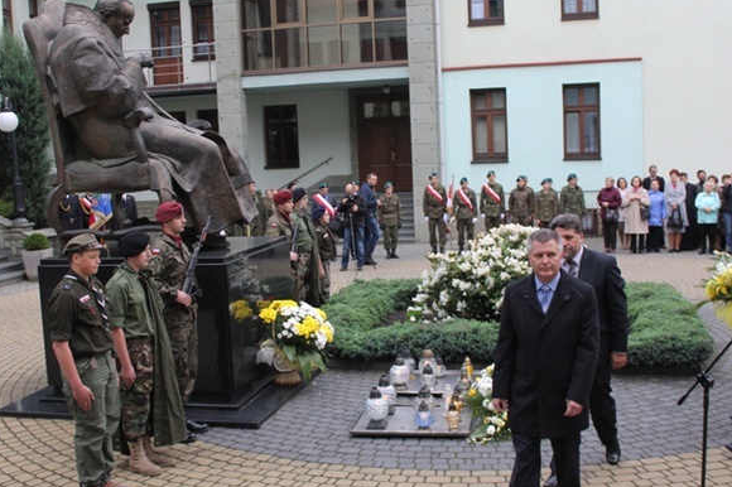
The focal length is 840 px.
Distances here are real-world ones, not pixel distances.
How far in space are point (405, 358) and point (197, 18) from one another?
22423 mm

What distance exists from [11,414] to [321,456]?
10.5 feet

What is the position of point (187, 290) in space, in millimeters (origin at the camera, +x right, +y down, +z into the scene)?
(-1435, 380, 6739)

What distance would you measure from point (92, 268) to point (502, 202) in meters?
16.2

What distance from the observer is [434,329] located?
9.37 metres

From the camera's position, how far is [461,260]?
423 inches

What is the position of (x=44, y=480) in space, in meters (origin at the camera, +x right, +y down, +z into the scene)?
(-2.36, 1.74, 6.15)

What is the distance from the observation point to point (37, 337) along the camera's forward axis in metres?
11.7

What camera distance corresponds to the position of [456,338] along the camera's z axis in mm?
9177

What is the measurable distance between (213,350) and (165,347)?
1.30 meters

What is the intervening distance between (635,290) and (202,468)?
7505mm

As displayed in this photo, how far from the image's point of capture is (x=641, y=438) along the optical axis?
22.0 ft

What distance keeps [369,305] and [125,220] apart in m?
3.58

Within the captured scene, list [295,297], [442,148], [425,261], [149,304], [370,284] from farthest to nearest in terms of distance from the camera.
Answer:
[442,148] > [425,261] > [370,284] > [295,297] > [149,304]

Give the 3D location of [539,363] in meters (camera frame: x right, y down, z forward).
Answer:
(0.99, 0.68, 4.79)

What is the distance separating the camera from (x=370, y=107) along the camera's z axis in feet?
89.8

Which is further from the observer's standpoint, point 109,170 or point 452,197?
point 452,197

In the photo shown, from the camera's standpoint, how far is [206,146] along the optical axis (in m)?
8.33

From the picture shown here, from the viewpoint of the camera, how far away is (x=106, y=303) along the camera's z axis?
5.75 m

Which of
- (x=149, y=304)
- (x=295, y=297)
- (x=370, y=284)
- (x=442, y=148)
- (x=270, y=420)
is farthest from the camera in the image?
(x=442, y=148)

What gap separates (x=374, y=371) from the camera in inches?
363

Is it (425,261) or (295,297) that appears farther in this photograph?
(425,261)

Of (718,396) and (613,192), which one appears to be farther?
(613,192)
